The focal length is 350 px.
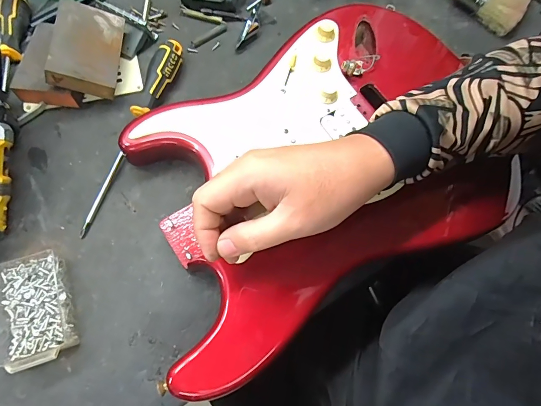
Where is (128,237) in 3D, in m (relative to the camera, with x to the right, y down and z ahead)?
(-0.150, 0.036, 0.357)

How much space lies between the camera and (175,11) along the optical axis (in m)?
0.474

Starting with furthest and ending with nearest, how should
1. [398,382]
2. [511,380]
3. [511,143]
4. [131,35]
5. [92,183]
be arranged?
1. [131,35]
2. [92,183]
3. [511,143]
4. [398,382]
5. [511,380]

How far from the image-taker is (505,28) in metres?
0.488

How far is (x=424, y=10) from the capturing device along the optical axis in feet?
1.675

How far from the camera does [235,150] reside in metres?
0.350

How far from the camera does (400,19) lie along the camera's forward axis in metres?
0.439

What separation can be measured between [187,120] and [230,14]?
0.201 metres

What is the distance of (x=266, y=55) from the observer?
0.453 metres

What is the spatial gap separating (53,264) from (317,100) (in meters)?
0.313

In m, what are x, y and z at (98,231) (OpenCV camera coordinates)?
(-0.181, 0.030, 0.356)

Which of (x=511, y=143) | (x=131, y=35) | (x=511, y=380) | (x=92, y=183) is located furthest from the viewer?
(x=131, y=35)

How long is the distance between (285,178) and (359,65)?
0.700 ft

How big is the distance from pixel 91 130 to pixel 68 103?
1.68 inches

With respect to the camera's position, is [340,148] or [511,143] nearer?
[340,148]

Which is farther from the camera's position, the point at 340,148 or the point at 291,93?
the point at 291,93

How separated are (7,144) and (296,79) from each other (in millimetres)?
302

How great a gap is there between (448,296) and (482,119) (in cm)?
15.1

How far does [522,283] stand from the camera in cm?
27.5

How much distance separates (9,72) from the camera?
41.5 centimetres

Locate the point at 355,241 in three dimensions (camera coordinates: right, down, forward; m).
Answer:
(0.083, 0.038, 0.344)

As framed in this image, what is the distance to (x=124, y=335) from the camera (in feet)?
1.054

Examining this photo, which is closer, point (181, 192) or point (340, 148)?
point (340, 148)
